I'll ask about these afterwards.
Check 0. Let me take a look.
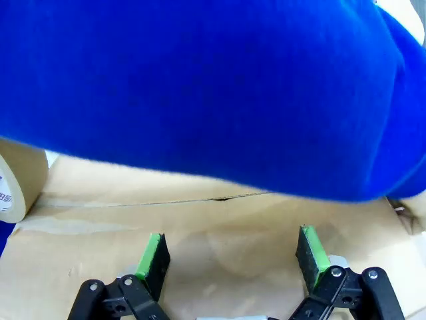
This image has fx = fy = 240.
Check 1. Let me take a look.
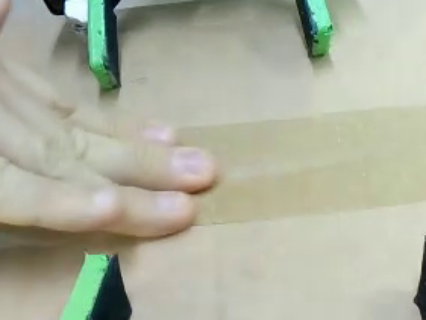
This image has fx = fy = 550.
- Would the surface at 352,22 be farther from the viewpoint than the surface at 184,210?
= yes
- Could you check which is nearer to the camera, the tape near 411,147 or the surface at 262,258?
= surface at 262,258
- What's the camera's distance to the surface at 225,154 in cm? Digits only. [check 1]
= 19.9
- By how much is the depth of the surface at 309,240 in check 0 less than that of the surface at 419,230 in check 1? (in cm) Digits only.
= 4.2
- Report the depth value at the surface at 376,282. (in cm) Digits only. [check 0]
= 7.4
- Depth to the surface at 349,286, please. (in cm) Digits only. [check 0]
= 8.0
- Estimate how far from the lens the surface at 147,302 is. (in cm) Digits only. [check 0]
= 8.0
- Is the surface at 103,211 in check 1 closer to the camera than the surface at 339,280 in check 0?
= no
